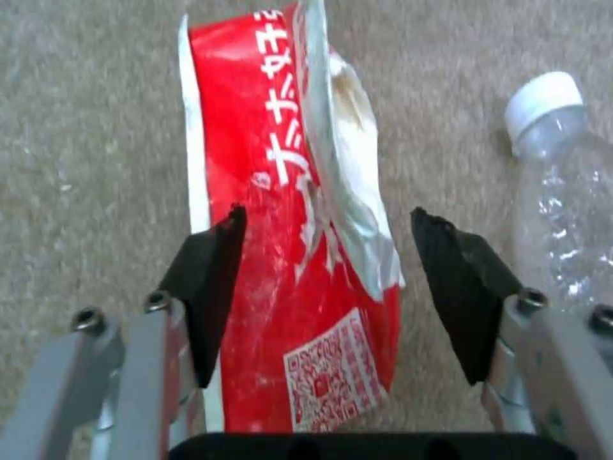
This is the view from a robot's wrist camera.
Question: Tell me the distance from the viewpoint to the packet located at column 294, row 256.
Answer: approximately 128 mm

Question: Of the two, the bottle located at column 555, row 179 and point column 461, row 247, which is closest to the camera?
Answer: point column 461, row 247

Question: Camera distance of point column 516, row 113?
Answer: approximately 169 mm

